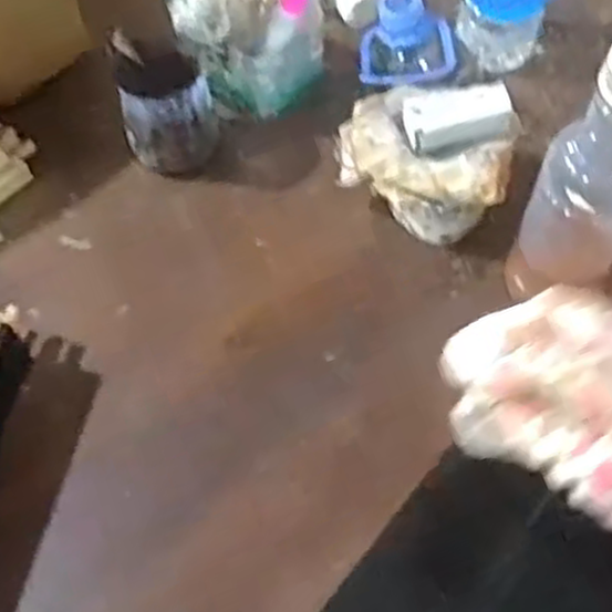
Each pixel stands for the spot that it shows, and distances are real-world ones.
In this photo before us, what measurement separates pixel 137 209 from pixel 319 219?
0.128 m

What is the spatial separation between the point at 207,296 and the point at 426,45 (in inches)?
9.11

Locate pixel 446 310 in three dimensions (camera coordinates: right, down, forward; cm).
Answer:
(9.7, 0.3, 58.5)

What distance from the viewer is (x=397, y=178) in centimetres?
55.8

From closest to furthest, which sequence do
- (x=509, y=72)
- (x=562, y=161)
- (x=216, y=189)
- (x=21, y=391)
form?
1. (x=562, y=161)
2. (x=21, y=391)
3. (x=216, y=189)
4. (x=509, y=72)

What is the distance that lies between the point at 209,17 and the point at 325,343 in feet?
0.766

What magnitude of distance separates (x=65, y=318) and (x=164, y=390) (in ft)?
0.276

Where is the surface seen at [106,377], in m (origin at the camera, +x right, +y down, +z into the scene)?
(-0.123, 0.045, 0.557)

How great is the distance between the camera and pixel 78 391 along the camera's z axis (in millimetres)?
549

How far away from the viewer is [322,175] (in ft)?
2.052

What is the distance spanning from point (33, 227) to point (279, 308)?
181mm

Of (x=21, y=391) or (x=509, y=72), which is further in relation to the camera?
(x=509, y=72)

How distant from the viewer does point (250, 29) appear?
607 millimetres

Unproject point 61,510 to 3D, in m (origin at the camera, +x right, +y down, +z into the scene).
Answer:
(-0.140, 0.119, 0.514)

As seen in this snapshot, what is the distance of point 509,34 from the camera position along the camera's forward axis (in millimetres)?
672

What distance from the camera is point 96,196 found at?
62.8cm

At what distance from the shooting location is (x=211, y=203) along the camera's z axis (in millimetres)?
620

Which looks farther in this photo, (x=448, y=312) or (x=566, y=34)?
(x=566, y=34)

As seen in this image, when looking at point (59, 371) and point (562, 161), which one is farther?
point (59, 371)

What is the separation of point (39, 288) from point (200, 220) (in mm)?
115

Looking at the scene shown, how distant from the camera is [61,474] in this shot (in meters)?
0.524

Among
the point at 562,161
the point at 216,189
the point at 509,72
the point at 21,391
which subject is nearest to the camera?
the point at 562,161

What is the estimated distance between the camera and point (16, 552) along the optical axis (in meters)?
0.499
